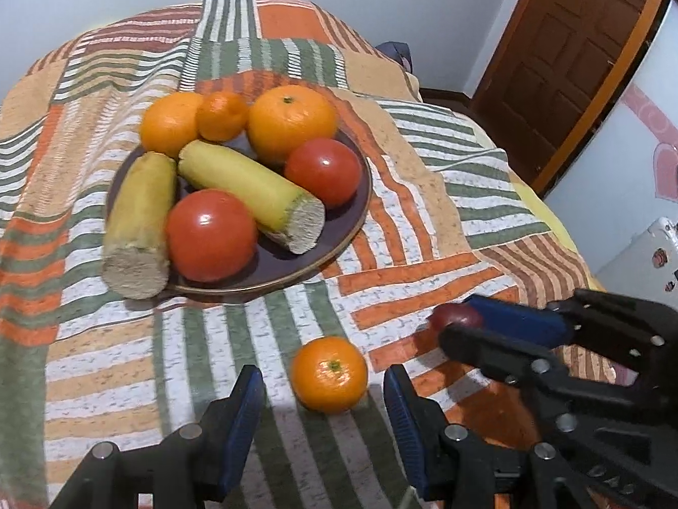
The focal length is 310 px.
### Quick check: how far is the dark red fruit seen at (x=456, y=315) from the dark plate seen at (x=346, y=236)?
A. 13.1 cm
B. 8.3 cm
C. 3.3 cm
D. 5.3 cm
B

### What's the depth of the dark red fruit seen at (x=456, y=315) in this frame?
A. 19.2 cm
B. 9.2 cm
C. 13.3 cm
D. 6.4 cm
C

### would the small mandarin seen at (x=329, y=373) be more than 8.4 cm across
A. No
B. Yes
A

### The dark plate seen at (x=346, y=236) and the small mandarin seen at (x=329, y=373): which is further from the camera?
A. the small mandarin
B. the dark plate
B

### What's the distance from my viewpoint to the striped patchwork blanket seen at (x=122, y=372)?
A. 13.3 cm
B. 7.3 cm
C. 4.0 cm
A

